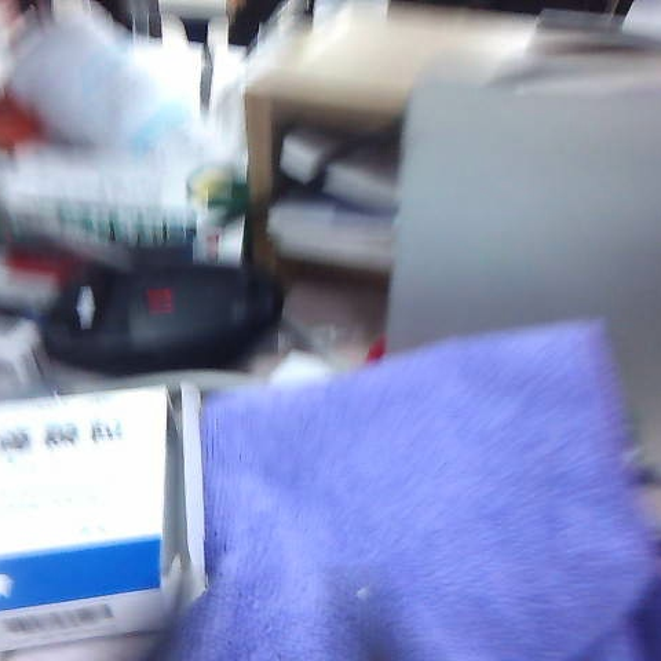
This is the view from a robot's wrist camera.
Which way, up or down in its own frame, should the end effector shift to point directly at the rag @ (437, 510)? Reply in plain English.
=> Go down.
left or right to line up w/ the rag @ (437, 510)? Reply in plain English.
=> For the rag @ (437, 510), it's right.
